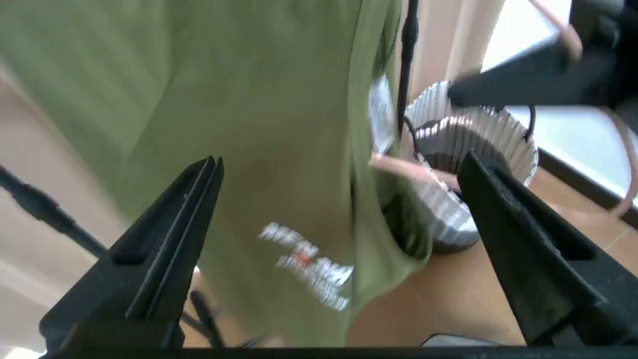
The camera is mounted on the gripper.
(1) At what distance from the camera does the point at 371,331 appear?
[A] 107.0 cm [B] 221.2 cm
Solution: [A]
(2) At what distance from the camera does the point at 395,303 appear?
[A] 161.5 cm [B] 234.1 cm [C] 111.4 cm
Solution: [C]
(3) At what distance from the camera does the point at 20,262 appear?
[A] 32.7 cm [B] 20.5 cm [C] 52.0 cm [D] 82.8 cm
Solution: [D]
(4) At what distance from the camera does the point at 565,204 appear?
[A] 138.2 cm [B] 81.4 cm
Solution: [A]
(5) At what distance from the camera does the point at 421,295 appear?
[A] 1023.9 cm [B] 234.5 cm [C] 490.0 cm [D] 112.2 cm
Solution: [D]
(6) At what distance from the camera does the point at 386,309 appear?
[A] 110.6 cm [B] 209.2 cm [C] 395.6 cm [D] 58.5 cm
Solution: [A]
